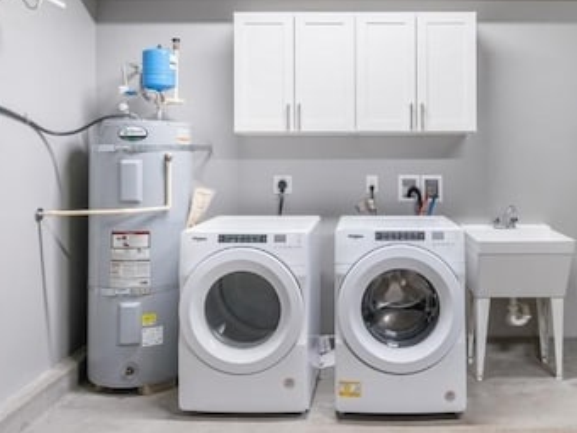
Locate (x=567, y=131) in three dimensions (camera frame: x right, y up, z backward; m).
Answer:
(1.78, 0.54, -3.31)

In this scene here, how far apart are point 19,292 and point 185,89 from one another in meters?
1.48

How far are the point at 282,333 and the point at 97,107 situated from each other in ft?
6.28

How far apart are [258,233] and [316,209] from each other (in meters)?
0.88

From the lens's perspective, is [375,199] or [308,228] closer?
[308,228]

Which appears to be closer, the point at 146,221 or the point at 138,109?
the point at 146,221

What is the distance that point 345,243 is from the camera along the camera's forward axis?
2.71 meters

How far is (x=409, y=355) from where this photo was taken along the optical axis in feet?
8.74

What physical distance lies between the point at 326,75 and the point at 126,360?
6.14ft

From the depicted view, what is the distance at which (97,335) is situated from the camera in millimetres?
3175

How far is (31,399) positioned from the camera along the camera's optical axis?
2.91 metres

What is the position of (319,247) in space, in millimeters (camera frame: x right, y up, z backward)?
(205, -177, -3439)

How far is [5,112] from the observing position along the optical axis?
2721 mm

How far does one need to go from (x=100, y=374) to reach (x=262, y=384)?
3.10ft

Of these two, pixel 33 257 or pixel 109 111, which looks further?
pixel 109 111

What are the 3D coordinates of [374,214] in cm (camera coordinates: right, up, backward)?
(54, 2, -344)

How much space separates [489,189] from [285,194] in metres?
1.30

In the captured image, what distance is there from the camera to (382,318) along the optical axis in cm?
287

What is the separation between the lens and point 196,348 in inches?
111

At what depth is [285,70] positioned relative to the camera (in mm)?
3135

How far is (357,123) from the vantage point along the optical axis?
313 cm
